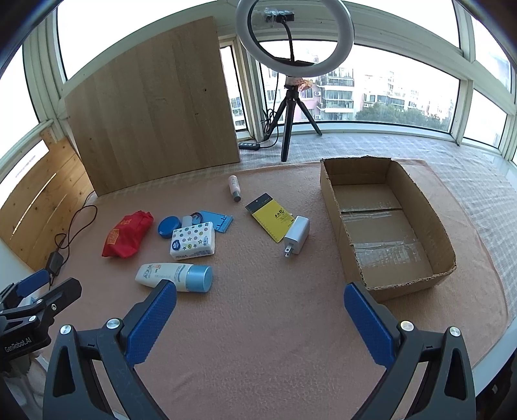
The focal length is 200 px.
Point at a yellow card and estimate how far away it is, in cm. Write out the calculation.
Location: (273, 217)
Edges: (261, 225), (282, 207)
Span in the image = √((282 − 261)² + (225 − 207)²) = 28 px
Real span ≈ 5.0 cm
Distance from the camera = focal length × real span ÷ span in the image = 200 × 5.0 ÷ 28 = 35.7 cm
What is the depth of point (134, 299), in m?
0.281
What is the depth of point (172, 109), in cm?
40.8
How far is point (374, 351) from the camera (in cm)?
6.4
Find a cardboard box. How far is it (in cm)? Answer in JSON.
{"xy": [394, 242], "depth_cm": 27.8}
